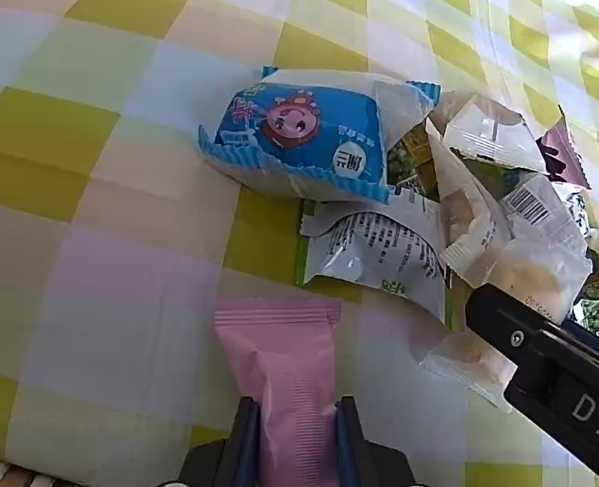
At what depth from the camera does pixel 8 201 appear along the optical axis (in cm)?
13.5

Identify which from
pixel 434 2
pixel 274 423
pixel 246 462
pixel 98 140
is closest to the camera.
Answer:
pixel 246 462

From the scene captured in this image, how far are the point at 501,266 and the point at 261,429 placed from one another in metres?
0.123

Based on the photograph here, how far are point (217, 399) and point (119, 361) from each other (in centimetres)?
3.4

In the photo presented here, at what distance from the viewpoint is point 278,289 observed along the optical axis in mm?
164

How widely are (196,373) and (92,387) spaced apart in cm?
3.5

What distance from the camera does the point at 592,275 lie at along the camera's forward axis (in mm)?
218

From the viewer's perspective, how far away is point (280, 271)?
6.58 inches

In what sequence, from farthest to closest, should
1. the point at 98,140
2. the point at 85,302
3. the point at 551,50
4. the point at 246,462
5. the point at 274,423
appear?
the point at 551,50 → the point at 98,140 → the point at 85,302 → the point at 274,423 → the point at 246,462

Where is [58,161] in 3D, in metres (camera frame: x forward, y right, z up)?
(0.151, -0.091, 0.034)

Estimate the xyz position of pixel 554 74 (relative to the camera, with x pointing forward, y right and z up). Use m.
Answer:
(0.409, 0.278, 0.196)

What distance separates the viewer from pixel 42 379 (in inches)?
4.56

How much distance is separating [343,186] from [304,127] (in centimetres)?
2.5

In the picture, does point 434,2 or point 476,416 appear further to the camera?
point 434,2

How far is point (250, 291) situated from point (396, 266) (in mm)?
54

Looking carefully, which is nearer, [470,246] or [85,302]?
[85,302]

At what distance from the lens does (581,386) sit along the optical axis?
0.086 metres

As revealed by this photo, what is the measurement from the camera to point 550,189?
0.208m

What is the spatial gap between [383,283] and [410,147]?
6.8cm

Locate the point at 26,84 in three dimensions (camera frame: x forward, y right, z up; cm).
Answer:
(15.9, -11.8, 7.4)

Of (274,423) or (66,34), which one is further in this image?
(66,34)

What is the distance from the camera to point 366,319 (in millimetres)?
173

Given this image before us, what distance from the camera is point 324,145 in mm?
142
